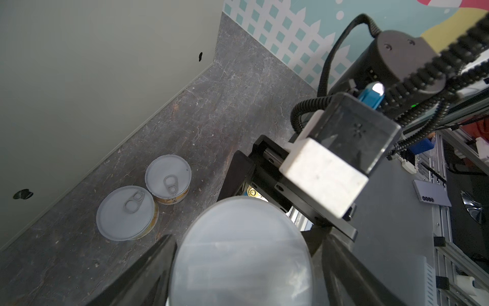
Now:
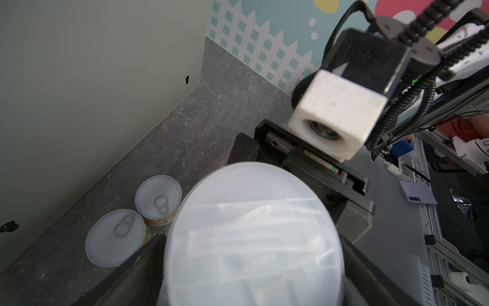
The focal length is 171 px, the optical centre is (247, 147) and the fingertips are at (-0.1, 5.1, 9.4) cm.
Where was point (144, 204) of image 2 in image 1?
[154, 182]
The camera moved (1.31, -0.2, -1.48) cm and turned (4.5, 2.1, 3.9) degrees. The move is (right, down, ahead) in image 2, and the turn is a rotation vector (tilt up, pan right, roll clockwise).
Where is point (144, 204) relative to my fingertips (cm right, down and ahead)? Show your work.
In image 1: (154, 182)
Lens distortion: small
With the camera's turn undone = (154, 182) rotated by (-4.5, -2.1, -3.9) degrees = (147, 204)
Shift in x = 147 - 144 = 3 px, too small to triangulate
Estimated depth ≈ 29.2 cm
Right of the camera ≈ -17.6 cm
Down from the camera ≈ 9.1 cm
From the fingertips = (right, down, depth) - fingertips = (-17.6, 9.1, 29.2) - (-0.1, 5.1, 9.4) = (-17.5, 4.0, 19.8) cm
Between the fingers? no
